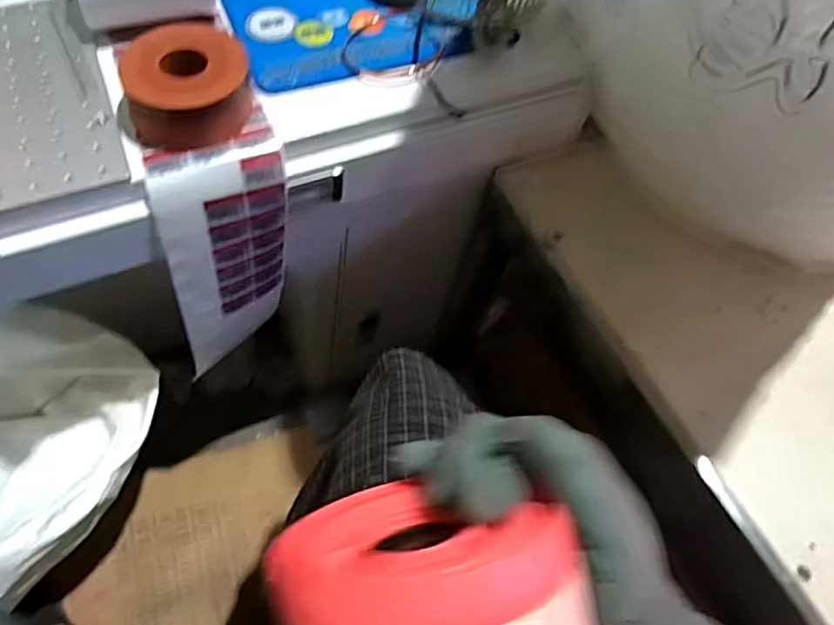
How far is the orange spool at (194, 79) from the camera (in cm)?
48.7
